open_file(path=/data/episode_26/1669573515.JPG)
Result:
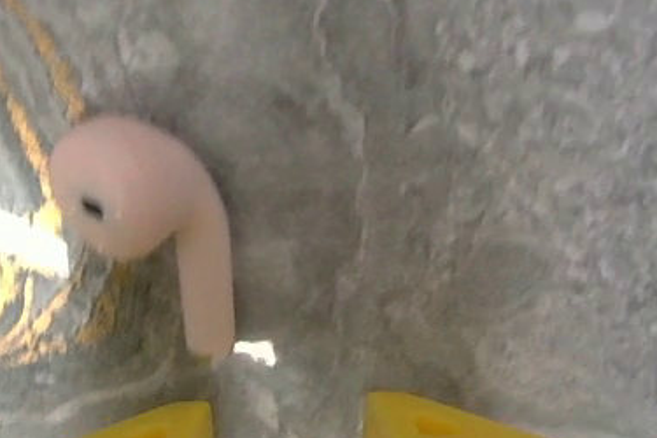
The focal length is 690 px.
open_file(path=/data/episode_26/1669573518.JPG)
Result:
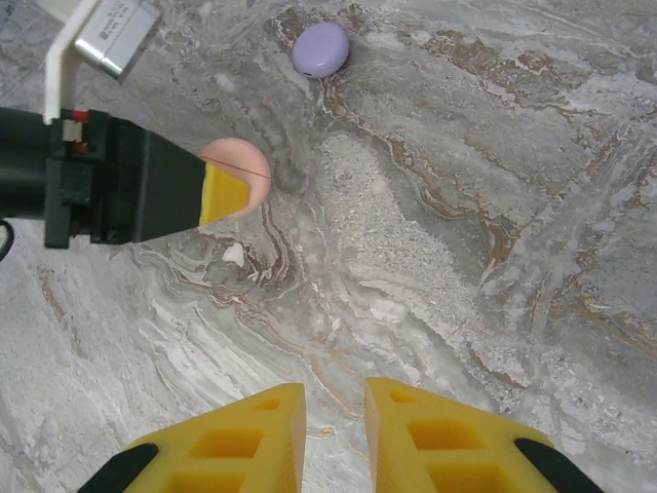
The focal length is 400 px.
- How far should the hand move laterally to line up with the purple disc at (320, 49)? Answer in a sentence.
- Seen from the wrist camera, the purple disc at (320, 49) is offset from the fingertips by 0.008 m left.
